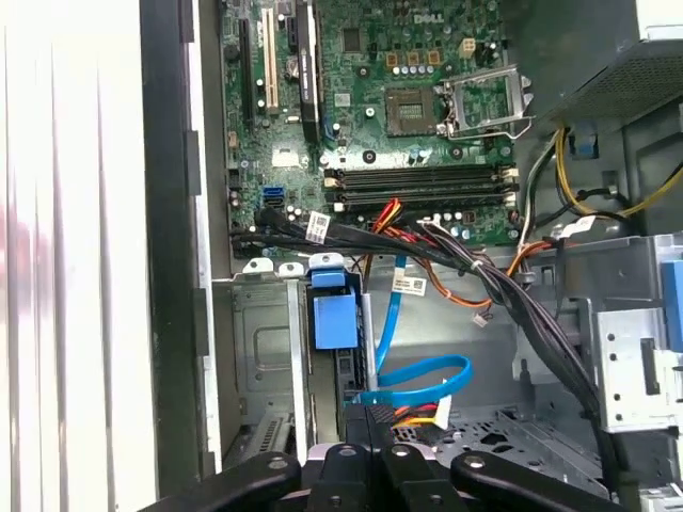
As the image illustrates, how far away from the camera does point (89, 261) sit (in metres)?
0.372

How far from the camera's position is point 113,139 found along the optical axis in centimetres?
38.0

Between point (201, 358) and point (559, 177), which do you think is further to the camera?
point (559, 177)

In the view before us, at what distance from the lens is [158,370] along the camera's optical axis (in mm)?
193

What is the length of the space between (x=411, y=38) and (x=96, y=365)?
0.396 m

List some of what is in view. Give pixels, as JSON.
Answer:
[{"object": "blue wire", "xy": [430, 392]}]

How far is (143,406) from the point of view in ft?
1.197

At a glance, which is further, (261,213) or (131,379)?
(131,379)

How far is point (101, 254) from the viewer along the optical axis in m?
0.373

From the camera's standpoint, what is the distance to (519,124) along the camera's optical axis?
0.346 meters

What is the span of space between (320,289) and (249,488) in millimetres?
124

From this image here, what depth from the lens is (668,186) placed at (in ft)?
1.027

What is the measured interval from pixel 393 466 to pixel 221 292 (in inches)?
9.19

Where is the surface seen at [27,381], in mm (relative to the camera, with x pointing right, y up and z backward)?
(-270, -105, -363)

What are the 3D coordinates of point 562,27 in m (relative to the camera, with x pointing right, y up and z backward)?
(0.158, 0.165, -0.296)

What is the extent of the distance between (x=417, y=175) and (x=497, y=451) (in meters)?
0.219

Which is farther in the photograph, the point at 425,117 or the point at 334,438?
the point at 425,117

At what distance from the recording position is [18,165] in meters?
0.374
